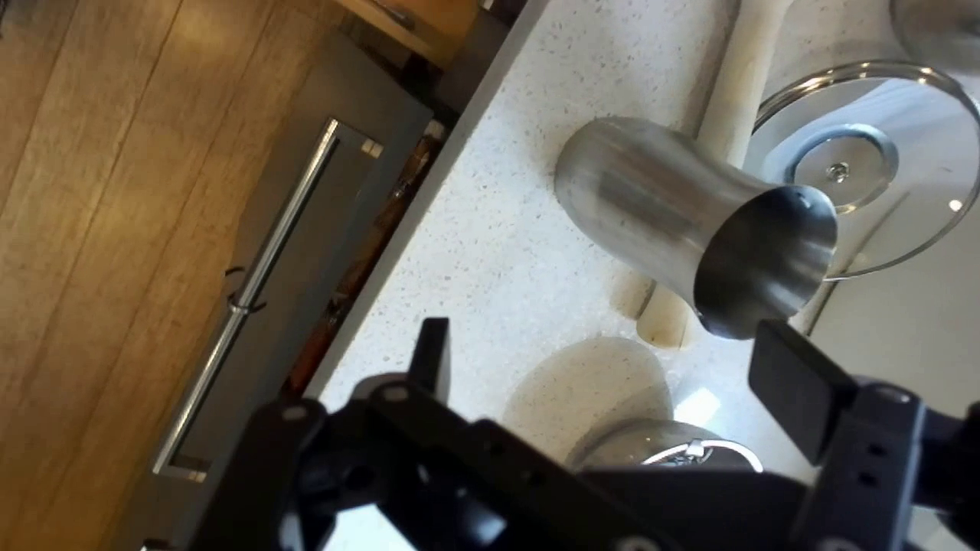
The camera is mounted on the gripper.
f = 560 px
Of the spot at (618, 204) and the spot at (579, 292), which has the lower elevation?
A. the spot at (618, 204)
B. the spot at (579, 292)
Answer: B
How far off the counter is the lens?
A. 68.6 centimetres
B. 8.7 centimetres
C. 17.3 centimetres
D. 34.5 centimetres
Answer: D
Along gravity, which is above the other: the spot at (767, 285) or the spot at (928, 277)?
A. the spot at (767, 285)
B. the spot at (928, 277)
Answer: A
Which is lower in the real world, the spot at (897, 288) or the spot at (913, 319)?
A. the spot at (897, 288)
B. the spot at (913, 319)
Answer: A
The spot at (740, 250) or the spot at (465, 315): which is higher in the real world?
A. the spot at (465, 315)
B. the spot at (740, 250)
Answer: B
